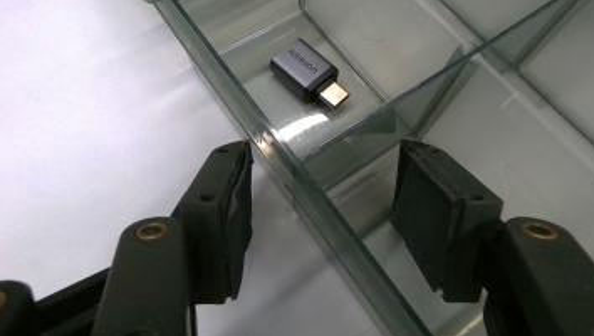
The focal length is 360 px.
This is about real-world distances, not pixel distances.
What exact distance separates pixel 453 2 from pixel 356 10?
0.052m

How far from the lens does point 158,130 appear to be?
118 mm

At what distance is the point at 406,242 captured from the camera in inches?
3.34

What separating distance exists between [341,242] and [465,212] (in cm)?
2.2

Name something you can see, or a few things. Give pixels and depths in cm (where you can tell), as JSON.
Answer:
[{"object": "small dark USB adapter", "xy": [307, 71], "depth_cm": 11.8}, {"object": "side wall", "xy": [286, 175]}]

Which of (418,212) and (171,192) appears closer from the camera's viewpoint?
(418,212)

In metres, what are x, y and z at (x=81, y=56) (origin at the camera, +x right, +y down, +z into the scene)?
(-0.076, -0.039, 0.128)

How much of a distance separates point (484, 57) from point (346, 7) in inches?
1.76

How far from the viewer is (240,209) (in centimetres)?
7.9

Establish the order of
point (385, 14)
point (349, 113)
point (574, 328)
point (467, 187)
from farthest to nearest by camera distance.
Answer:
1. point (349, 113)
2. point (385, 14)
3. point (467, 187)
4. point (574, 328)

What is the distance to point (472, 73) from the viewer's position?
0.271 ft

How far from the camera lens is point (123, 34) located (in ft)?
0.433

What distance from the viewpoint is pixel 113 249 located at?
10.4 cm

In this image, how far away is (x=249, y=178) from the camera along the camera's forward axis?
0.090 meters

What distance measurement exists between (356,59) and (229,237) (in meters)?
0.082

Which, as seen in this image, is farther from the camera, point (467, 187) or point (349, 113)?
point (349, 113)

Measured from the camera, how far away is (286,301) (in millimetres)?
100

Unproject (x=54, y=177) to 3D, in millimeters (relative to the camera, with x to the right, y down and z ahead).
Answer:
(-74, 3, 111)
